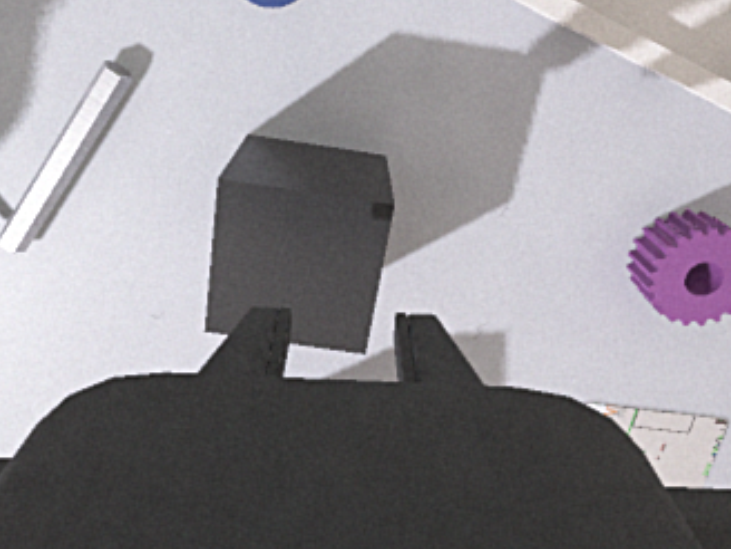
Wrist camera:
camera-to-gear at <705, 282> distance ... 19.3 cm
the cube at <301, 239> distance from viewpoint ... 14.8 cm
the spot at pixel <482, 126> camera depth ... 17.9 cm
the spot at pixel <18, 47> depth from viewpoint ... 16.5 cm
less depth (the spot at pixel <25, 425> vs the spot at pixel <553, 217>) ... The spot at pixel <553, 217>
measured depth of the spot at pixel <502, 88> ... 17.3 cm
